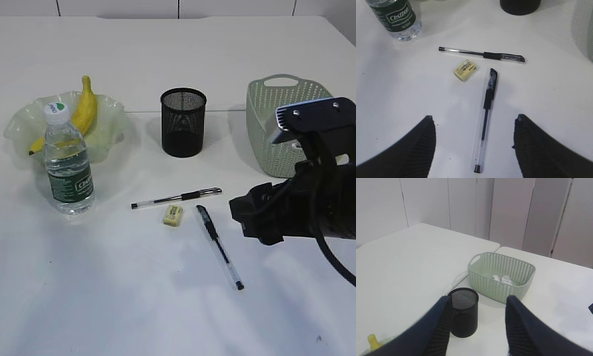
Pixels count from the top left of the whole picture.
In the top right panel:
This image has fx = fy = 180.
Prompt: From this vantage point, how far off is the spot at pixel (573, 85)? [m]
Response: 0.269 meters.

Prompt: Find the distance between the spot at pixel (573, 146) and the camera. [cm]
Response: 23.1 centimeters.

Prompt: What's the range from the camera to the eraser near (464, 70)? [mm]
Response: 292 millimeters.

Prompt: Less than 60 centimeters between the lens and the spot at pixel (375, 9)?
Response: Yes.

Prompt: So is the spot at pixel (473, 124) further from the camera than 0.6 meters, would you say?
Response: No.

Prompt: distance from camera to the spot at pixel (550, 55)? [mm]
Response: 298 millimeters.

